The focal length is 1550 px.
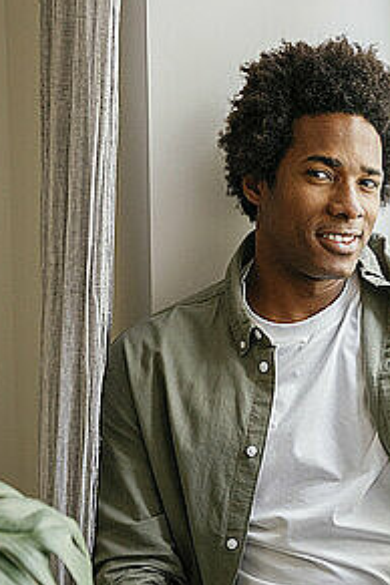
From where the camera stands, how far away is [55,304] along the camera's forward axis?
2.04 meters

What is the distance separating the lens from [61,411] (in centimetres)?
200

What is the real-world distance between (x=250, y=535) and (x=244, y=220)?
1.64 feet

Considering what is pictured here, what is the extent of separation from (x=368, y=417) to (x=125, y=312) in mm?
416

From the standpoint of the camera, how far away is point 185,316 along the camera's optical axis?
6.95 feet

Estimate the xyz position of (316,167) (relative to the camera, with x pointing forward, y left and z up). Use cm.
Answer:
(206, -16, 16)

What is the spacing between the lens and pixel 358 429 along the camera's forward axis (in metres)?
2.05

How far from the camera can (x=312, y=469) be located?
6.65 feet

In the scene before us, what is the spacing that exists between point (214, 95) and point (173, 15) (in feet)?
0.42

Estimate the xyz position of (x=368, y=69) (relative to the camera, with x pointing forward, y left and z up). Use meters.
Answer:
(2.09, -0.23, 0.30)

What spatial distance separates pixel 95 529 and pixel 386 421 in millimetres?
407

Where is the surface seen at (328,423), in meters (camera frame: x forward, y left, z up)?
(2.05, -0.18, -0.17)

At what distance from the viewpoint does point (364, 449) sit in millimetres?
2046

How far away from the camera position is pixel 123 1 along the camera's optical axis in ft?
7.26

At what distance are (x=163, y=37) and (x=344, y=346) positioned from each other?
51 cm

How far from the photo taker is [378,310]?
2.10 meters

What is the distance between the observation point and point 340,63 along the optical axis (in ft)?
6.83

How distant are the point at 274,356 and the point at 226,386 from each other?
0.25 feet
